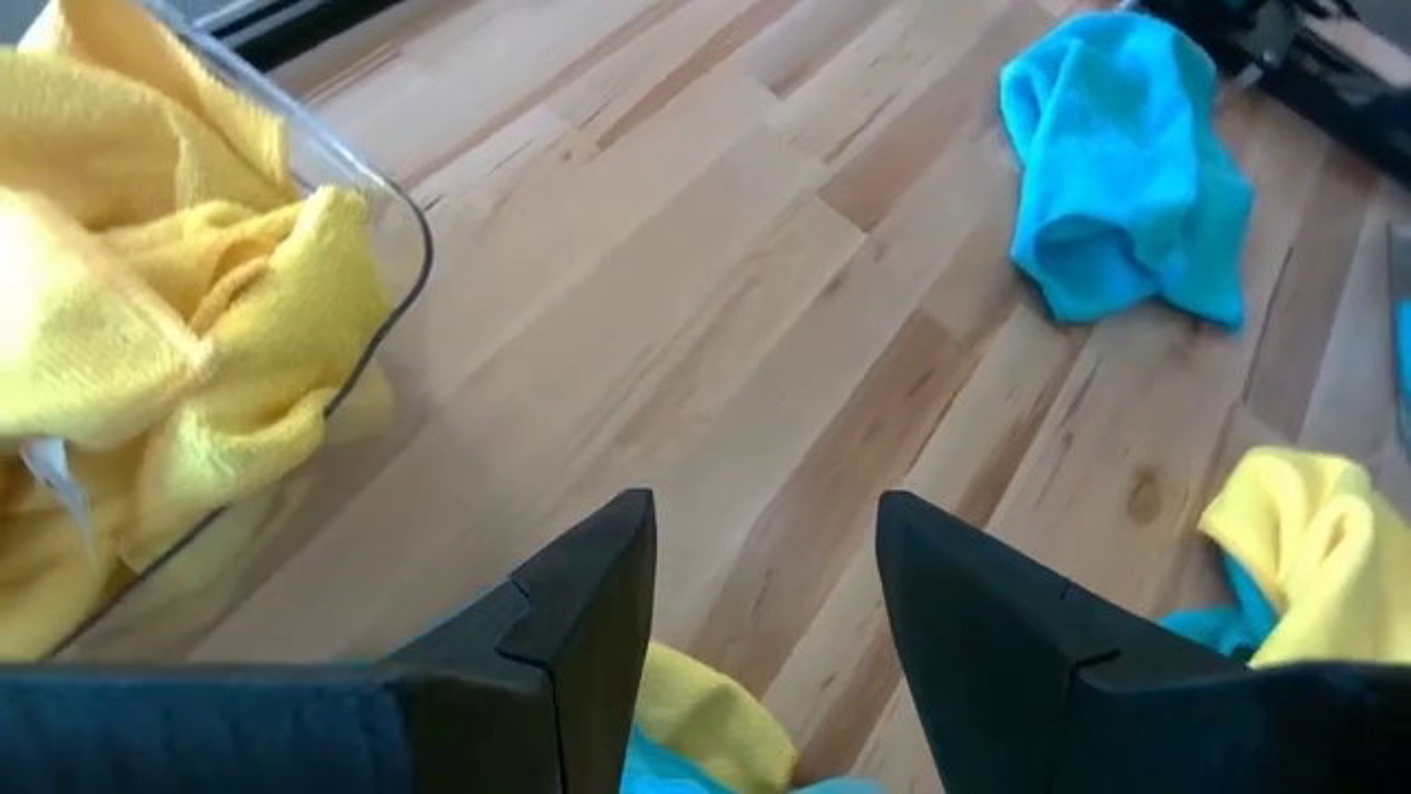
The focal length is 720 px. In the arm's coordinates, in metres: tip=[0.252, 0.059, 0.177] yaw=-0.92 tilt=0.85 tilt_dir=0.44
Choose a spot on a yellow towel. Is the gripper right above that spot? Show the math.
Yellow towel: pixel (1301, 519)
Where the gripper would land: (626, 674)
Gap right in the picture ≈ 0.306 m
Gap up in the picture ≈ 0.070 m
Picture right, in the arm's axes = (cos(yaw), sin(yaw)) = (cos(-0.92), sin(-0.92)) = (0.606, -0.796)
Picture up, in the arm's axes = (-sin(yaw), cos(yaw)) = (0.796, 0.606)
Move = gap right · picture right + gap up · picture up = 0.306 · (0.606, -0.796) + 0.070 · (0.796, 0.606) = (0.241, -0.201) m
Goal = tip + move = (0.252, 0.059) + (0.241, -0.201) = (0.493, -0.142) m
Length of the move = √(0.241² + (-0.201)²) = 0.314 m
Lined up (within 0.02 m)? 0.314 ≥ 0.02, so no
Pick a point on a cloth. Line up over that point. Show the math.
Cloth: pixel (144, 353)
Where the gripper would land: (626, 674)
Gap right in the picture ≈ -0.136 m
Gap up in the picture ≈ 0.057 m
Picture right, in the arm's axes = (cos(yaw), sin(yaw)) = (cos(-0.92), sin(-0.92)) = (0.606, -0.796)
Picture up, in the arm's axes = (-sin(yaw), cos(yaw)) = (0.796, 0.606)
Move = gap right · picture right + gap up · picture up = -0.136 · (0.606, -0.796) + 0.057 · (0.796, 0.606) = (-0.037, 0.143) m
Goal = tip + move = (0.252, 0.059) + (-0.037, 0.143) = (0.215, 0.202) m
Length of the move = √((-0.037)² + 0.143²) = 0.148 m
Lined up before moving (within 0.02 m)? 0.148 ≥ 0.02, so no
